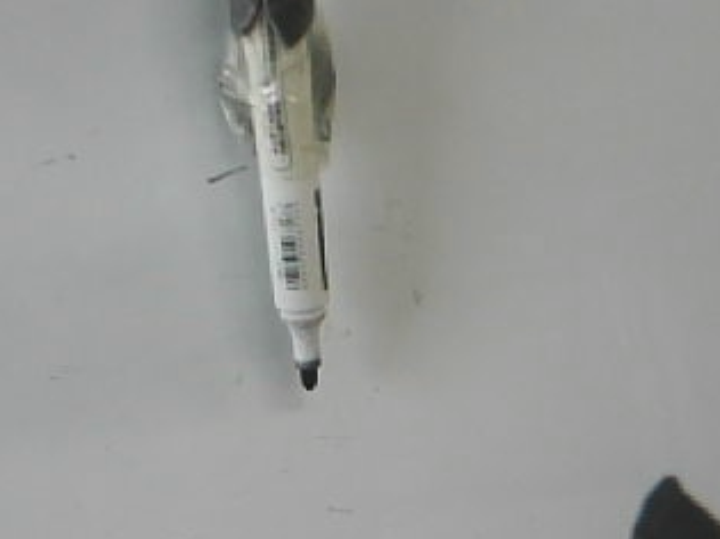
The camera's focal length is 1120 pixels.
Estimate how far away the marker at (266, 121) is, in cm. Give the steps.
Actual size ≈ 2.5 cm
Opposite edges: (229, 121), (330, 121)
Apparent size = 330 − 229 = 101 px
Depth = focal length × actual size ÷ apparent size = 1120 × 2.5 ÷ 101 = 27.7 cm
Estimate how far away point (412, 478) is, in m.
0.337
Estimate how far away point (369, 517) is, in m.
0.341
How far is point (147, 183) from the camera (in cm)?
30.0
